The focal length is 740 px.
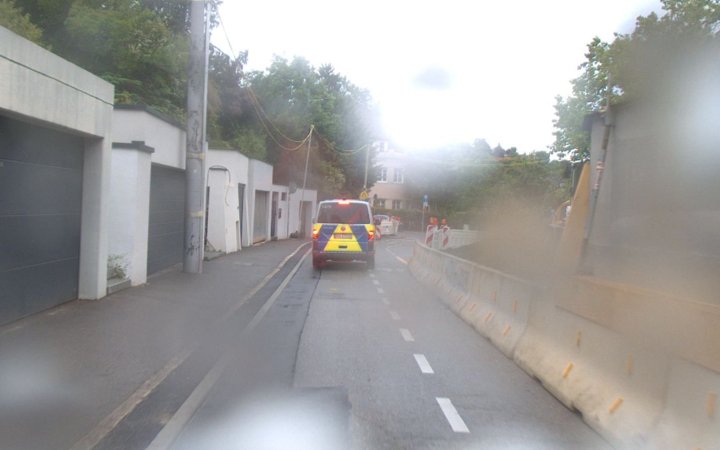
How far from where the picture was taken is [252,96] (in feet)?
129

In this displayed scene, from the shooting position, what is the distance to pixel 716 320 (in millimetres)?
4358

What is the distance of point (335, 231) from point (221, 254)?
3848 millimetres

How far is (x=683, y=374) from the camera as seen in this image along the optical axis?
476 centimetres

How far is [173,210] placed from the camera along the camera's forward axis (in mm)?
17490

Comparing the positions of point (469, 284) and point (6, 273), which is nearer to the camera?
point (6, 273)

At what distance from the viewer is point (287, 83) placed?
4886 cm

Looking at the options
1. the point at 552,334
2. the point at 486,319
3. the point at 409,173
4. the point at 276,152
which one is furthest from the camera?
the point at 409,173

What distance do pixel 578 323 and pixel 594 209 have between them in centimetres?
142

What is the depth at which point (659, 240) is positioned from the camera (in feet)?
20.1

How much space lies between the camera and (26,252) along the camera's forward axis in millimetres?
9069

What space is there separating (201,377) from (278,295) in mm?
6700

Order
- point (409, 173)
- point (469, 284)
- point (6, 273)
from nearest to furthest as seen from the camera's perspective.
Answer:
point (6, 273) → point (469, 284) → point (409, 173)

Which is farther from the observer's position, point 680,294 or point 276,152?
point 276,152

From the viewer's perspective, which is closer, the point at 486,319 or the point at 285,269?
the point at 486,319

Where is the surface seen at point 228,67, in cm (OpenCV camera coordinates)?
(-683, -781, 3847)

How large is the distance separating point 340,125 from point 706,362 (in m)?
46.5

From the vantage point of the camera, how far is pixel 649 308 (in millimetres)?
5266

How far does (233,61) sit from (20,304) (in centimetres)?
3147

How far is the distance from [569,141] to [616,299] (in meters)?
38.1

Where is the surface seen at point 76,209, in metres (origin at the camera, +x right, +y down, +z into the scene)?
(-4.10, -0.21, 10.69)

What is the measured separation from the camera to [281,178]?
43.7 m

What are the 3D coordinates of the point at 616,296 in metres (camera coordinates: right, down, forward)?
(2.04, 0.54, 5.91)
